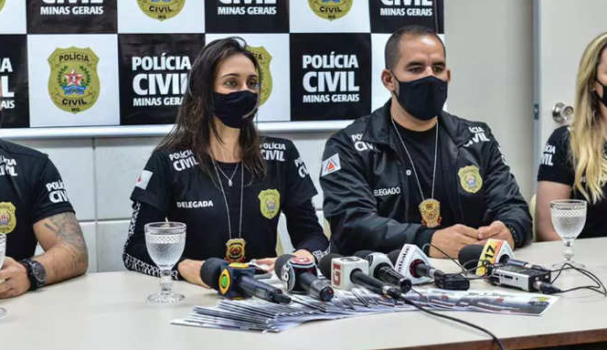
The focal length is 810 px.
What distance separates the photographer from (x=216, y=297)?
1.90 metres

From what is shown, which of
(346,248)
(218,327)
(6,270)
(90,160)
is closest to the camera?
(218,327)

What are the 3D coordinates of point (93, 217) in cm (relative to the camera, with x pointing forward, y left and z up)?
(338, 88, -18)

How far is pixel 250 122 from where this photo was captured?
2.70m

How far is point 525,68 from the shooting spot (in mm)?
3973

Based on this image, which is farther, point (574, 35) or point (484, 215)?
point (574, 35)

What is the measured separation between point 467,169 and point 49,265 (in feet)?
4.91

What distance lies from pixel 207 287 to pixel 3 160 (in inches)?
35.9

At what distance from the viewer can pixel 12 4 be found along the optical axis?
3238 millimetres

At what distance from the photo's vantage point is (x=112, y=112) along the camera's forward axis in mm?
3355

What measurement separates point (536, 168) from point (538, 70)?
0.48 m

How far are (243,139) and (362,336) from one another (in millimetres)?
1314

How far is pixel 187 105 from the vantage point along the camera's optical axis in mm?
2728

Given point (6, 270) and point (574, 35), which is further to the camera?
point (574, 35)

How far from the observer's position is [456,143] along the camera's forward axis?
9.55 feet

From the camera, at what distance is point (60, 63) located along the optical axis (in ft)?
10.8

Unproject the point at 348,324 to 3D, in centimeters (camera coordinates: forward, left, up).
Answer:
(162, -9, -30)

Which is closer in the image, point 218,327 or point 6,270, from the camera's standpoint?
point 218,327

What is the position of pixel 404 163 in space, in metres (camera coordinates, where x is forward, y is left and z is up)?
(2.86, -0.36, 0.04)

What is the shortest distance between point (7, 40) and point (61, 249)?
4.56 feet

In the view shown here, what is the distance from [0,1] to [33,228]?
46.7 inches

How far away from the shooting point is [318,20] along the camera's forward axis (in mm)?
3579

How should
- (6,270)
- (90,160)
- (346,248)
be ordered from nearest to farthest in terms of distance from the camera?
(6,270) → (346,248) → (90,160)
